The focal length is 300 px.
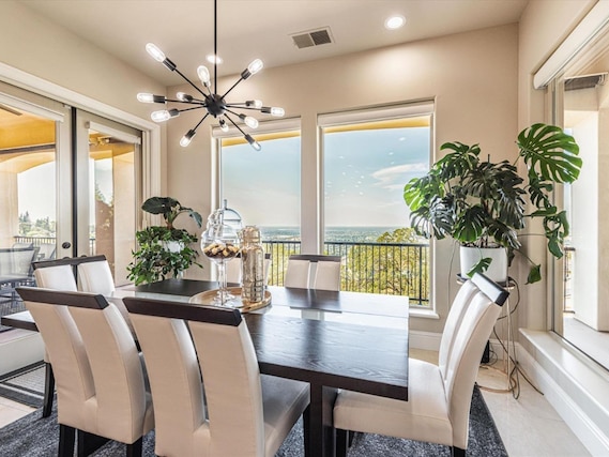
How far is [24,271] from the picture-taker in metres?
2.89

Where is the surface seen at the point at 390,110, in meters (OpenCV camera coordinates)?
(0.92, -1.25, 3.18)

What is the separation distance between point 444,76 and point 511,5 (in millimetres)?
701

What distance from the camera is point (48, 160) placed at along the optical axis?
3.06 m

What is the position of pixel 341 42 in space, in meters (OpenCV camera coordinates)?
(0.39, -1.92, 3.11)

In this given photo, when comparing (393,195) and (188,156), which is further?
(188,156)

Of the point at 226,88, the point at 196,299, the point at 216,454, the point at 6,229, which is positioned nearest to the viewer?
the point at 216,454

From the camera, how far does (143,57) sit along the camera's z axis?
3.54m

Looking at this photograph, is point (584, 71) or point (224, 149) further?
point (224, 149)

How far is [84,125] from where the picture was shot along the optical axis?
11.0ft

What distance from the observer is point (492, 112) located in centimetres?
283

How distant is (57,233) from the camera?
311 cm

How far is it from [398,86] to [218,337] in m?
3.08

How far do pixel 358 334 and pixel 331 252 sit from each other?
2.24 metres

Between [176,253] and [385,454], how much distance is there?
2.92 m

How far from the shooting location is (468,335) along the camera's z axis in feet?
3.91

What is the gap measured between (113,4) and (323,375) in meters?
3.44

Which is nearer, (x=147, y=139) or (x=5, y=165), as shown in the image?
(x=5, y=165)

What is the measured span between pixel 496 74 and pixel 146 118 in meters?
3.96

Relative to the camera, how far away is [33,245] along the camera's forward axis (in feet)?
9.72

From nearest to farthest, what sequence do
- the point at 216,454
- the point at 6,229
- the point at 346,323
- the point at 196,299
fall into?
1. the point at 216,454
2. the point at 346,323
3. the point at 196,299
4. the point at 6,229

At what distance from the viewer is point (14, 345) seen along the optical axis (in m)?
2.75

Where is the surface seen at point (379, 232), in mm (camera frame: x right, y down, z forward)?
(870, 50, 3448)
